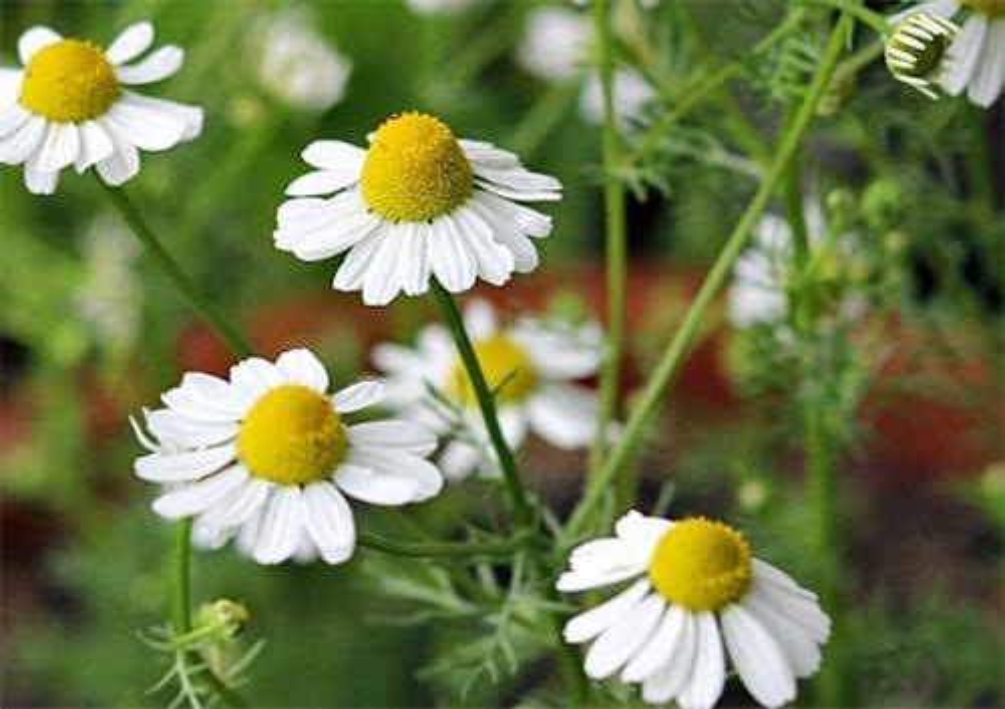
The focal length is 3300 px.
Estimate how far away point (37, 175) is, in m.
0.255
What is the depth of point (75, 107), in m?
0.264
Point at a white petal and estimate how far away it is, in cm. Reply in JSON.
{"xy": [183, 464], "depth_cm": 23.8}
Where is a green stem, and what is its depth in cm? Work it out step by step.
Pixel: (708, 290)
Opposite edges: (575, 535), (849, 21)
Size in pixels = √((849 − 575)² + (535 − 21)²) = 582 px
Real size ≈ 4.7 cm
Distance = focal length × real size / size in pixels = 3300 × 4.7 / 582 = 26.6 cm
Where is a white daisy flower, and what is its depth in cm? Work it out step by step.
Pixel: (280, 458)
Opposite edges: (139, 438), (437, 470)
Size in pixels = √((437 − 139)² + (470 − 438)²) = 300 px
Real size ≈ 2.2 cm
Distance = focal length × real size / size in pixels = 3300 × 2.2 / 300 = 24.2 cm
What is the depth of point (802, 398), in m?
0.305
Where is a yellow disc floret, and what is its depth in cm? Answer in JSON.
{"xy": [415, 169], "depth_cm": 24.3}
